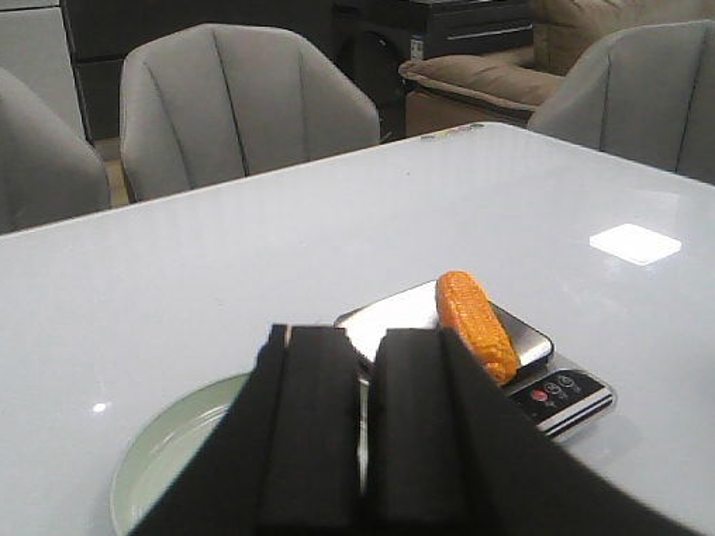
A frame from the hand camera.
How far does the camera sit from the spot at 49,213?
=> Approximately 42.1 in
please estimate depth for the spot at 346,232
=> Approximately 32.3 in
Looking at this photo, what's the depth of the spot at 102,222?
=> Approximately 34.1 in
